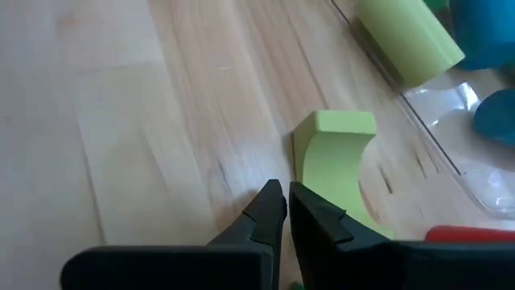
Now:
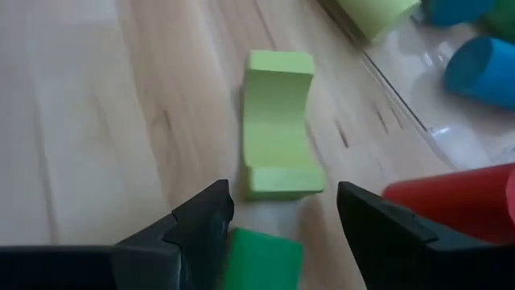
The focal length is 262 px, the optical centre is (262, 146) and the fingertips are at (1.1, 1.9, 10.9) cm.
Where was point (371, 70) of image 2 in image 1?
[408, 114]
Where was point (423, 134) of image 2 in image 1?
[458, 178]
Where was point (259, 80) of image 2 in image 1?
[323, 140]
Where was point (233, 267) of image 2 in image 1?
out of view
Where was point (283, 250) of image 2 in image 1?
out of view
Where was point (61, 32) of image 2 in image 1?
[105, 74]
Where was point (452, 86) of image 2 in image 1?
[482, 131]
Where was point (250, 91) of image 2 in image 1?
[312, 149]
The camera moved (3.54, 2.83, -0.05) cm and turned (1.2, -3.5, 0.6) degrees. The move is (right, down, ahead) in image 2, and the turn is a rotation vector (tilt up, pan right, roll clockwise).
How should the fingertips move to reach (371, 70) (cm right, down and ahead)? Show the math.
Same point in image 1: (408, 114)
Lens distortion: small
Without the rotation = (408, 114) rotated by (-1.2, 3.5, -0.6) degrees = (429, 117)
Disparity in x = 429 − 371 = 58 px
Pixels from centre = 429 − 262 = 167 px
Depth = (focal length × move right − pixels from centre × move ahead) ÷ disparity = (262 × 3.54 − 167 × (-0.05)) ÷ 58 = (927.48 − (-8.35)) ÷ 58 = 935.83 ÷ 58 = 16.1 cm
Right of the camera = (x − centre x) × depth ÷ focal length = (371 − 262) × 16.1 ÷ 262 = 6.7 cm
Down from the camera = (y − centre y) × depth ÷ focal length = (70 − 146) × 16.1 ÷ 262 = -4.7 cm
From the fingertips = (right, down, depth) − fingertips = (6.7, -4.7, 16.1) − (1.1, 1.9, 10.9) = (5.6, -6.6, 5.2) cm
Would the fingertips close on that exact spot? no
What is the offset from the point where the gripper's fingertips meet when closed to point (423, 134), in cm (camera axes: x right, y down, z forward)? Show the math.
Same point in image 1: (458, 178)
Lens distortion: small
Without the rotation = (458, 178) rotated by (-1.2, 3.5, -0.6) degrees = (485, 183)
Disparity in x = 485 − 423 = 62 px
Pixels from centre = 485 − 262 = 223 px
Depth = (focal length × move right − pixels from centre × move ahead) ÷ disparity = (262 × 3.54 − 223 × (-0.05)) ÷ 62 = (927.48 − (-11.15)) ÷ 62 = 938.63 ÷ 62 = 15.1 cm
Right of the camera = (x − centre x) × depth ÷ focal length = (423 − 262) × 15.1 ÷ 262 = 9.3 cm
Down from the camera = (y − centre y) × depth ÷ focal length = (134 − 146) × 15.1 ÷ 262 = -0.7 cm
From the fingertips = (right, down, depth) − fingertips = (9.3, -0.7, 15.1) − (1.1, 1.9, 10.9) = (8.2, -2.6, 4.2) cm
Would the fingertips close on that exact spot? no
